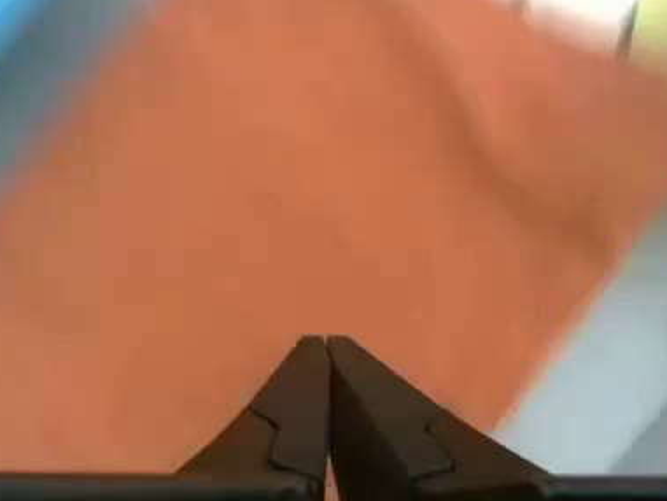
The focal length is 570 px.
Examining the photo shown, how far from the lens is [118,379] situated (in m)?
0.127

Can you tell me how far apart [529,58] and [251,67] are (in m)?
0.069

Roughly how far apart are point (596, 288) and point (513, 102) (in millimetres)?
50

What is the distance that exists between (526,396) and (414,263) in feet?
0.136

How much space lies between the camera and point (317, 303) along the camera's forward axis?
0.443ft

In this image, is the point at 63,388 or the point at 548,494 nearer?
the point at 548,494

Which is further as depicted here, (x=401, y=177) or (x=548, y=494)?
(x=401, y=177)

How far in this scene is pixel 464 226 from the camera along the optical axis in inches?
5.60

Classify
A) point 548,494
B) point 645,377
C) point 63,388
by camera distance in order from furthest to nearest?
point 645,377 > point 63,388 > point 548,494

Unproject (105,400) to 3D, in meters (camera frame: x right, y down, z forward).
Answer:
(-0.053, 0.035, 0.126)

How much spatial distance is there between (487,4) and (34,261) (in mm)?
128

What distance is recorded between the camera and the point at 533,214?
14.5cm

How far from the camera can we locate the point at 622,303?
5.81 inches

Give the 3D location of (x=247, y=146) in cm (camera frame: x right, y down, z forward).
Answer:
(-2.1, -2.5, 13.7)

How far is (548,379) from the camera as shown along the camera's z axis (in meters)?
0.142

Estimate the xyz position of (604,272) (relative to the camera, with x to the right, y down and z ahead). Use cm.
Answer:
(6.6, 0.5, 14.7)

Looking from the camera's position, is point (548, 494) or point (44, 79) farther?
point (44, 79)

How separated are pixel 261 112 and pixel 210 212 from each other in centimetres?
2.7

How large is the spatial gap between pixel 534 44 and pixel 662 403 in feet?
0.302

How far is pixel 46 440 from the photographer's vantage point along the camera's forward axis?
4.85 inches

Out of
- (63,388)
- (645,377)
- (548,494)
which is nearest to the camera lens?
(548,494)

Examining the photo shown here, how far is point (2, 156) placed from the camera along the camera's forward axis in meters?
0.130

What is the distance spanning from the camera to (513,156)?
14.4 cm
